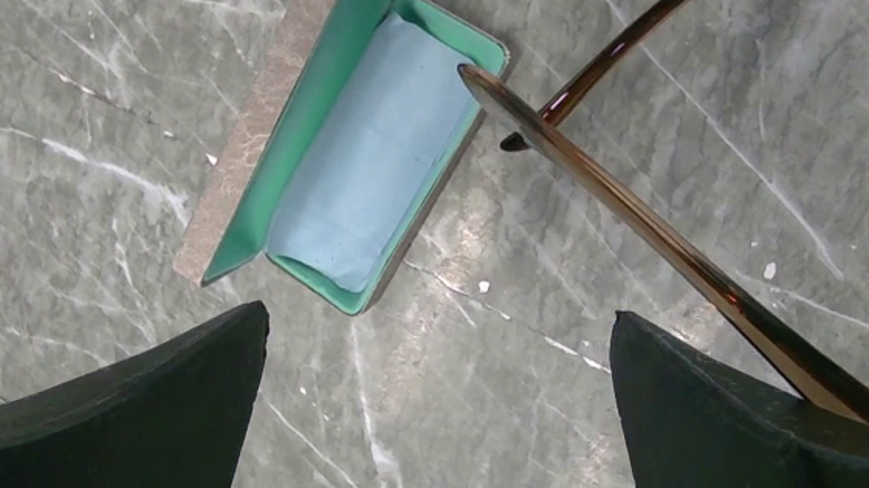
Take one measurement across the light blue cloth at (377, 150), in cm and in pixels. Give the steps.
True span ~ 13.7 cm
Endpoints: (311, 265), (440, 43)
Apparent span = sqrt((440 - 311)**2 + (265 - 43)**2) = 257 px
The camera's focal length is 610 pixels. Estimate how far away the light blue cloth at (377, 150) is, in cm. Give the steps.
Distance from the camera = focal length * true span / apparent span = 610 * 13.7 / 257 = 32.5 cm
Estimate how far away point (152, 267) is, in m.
0.367
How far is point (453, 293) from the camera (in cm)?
33.0
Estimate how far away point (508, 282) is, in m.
0.323
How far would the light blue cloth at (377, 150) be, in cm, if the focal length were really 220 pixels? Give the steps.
Distance from the camera = focal length * true span / apparent span = 220 * 13.7 / 257 = 11.7 cm
